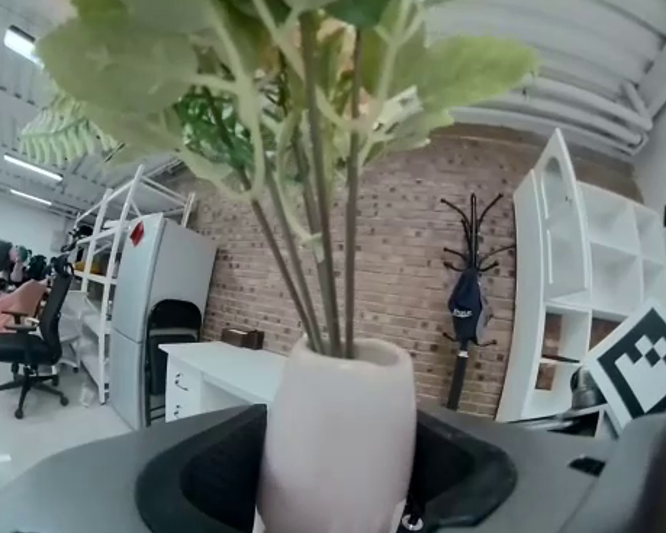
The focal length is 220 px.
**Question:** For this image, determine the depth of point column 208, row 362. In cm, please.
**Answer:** 92

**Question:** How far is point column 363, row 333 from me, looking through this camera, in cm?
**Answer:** 123

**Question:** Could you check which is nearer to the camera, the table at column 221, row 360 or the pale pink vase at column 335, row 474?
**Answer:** pale pink vase

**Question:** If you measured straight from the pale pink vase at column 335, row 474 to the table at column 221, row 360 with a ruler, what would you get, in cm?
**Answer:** 119

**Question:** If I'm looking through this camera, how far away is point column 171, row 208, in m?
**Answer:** 1.94

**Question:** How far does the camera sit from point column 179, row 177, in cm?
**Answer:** 232

